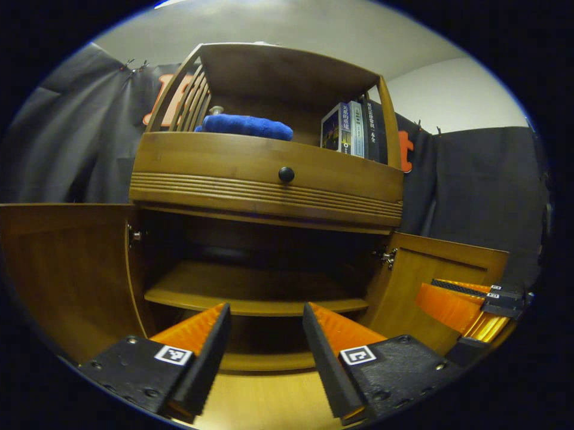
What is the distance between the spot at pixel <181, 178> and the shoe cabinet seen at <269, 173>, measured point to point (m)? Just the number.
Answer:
0.15
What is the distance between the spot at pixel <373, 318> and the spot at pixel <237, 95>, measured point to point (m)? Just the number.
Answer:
0.96
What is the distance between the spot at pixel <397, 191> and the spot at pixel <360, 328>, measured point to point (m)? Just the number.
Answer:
0.35
